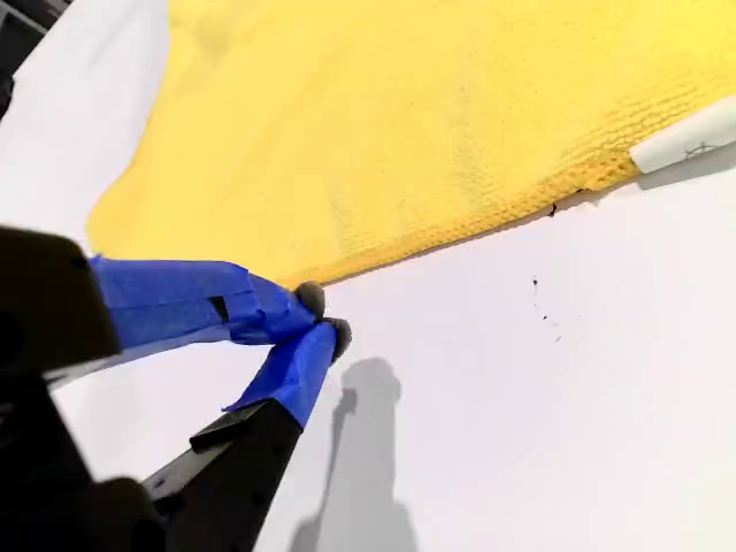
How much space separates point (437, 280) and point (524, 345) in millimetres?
36

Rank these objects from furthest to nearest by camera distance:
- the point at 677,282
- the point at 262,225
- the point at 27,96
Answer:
the point at 27,96 > the point at 262,225 > the point at 677,282

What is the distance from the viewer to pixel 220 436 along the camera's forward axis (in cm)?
9.1

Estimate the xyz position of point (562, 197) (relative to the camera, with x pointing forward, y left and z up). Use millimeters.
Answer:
(146, -53, 22)

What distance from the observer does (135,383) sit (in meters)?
0.240

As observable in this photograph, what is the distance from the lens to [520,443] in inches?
5.17

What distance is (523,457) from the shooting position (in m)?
0.130

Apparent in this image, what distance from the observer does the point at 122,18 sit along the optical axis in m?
0.415

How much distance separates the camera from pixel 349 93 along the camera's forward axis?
212 millimetres

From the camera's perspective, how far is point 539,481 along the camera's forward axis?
0.126m

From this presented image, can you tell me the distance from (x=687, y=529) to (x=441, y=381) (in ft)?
0.218

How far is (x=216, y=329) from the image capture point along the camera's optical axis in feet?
0.312

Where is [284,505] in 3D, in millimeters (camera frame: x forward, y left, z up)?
(170, 28, -75)

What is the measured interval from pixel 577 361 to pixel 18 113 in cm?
57.7

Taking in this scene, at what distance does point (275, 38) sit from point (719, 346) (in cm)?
23.5

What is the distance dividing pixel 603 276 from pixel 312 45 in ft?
0.565

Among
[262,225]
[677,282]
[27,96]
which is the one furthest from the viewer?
[27,96]

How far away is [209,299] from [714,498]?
0.349 feet

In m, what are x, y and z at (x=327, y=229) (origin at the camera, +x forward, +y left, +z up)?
(0.193, 0.017, 0.017)

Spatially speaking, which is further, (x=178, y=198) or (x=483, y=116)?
(x=178, y=198)

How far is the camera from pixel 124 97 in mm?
365

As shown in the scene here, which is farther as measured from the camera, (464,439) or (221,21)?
(221,21)
